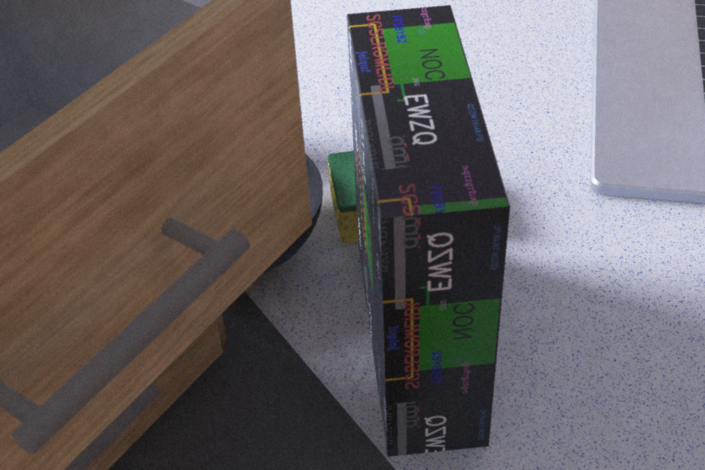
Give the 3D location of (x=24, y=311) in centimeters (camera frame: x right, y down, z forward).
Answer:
(-11.9, 2.8, 38.2)

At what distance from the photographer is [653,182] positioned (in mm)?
793

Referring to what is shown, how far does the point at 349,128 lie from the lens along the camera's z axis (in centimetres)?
87.2

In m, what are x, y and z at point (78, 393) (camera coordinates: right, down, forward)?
(-0.096, 0.056, 0.371)

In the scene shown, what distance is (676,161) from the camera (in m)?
0.809

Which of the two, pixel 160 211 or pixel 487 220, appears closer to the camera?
pixel 160 211

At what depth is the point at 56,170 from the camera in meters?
0.367

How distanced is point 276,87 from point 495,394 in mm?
297

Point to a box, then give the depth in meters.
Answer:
(427, 228), 0.510 meters

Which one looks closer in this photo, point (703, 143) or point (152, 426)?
point (152, 426)

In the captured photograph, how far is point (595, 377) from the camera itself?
0.682 metres

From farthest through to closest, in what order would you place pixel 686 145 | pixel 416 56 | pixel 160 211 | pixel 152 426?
pixel 686 145
pixel 152 426
pixel 416 56
pixel 160 211

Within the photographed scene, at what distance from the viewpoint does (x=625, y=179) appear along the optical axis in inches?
31.37

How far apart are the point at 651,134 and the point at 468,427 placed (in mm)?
327

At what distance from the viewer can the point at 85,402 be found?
37.4cm

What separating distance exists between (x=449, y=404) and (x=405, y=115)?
17.3cm

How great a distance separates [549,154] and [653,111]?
0.311 feet

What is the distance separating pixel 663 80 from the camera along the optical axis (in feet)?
2.893
